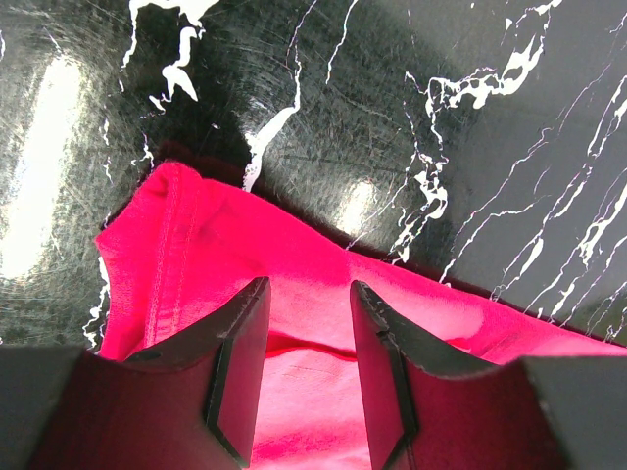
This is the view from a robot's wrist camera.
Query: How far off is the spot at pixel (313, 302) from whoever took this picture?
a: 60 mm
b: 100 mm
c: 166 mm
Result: c: 166 mm
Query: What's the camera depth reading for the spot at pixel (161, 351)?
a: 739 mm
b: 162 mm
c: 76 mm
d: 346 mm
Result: c: 76 mm
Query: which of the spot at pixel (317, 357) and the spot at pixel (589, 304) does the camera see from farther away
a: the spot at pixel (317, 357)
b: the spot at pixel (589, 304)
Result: b: the spot at pixel (589, 304)
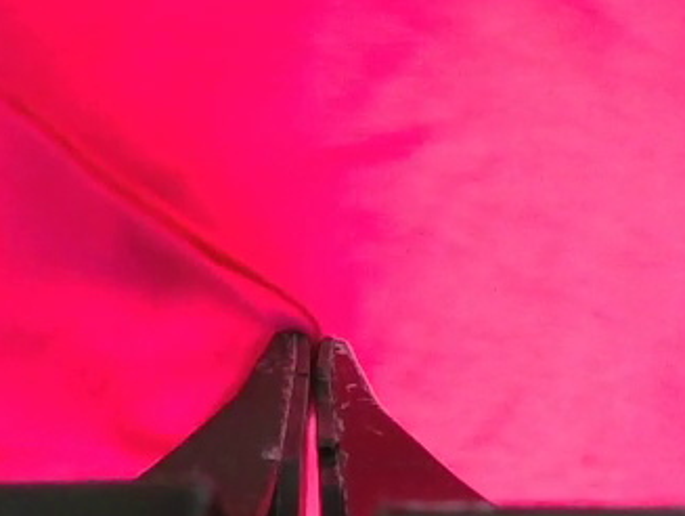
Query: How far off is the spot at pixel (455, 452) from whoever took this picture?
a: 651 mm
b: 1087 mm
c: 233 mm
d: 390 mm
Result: c: 233 mm
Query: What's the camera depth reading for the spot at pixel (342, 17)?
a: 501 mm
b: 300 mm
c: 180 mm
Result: c: 180 mm
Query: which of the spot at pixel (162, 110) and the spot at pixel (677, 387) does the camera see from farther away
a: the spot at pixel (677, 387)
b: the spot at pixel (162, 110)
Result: a: the spot at pixel (677, 387)
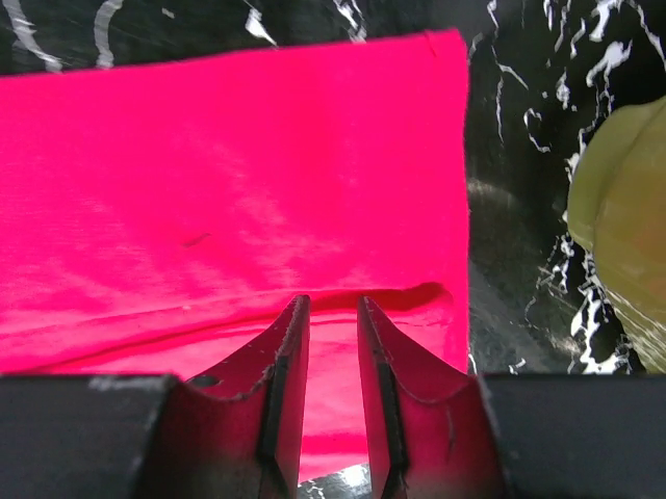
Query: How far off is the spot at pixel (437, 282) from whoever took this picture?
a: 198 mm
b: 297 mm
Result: a: 198 mm
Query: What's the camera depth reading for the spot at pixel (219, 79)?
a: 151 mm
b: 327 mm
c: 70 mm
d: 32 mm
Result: a: 151 mm
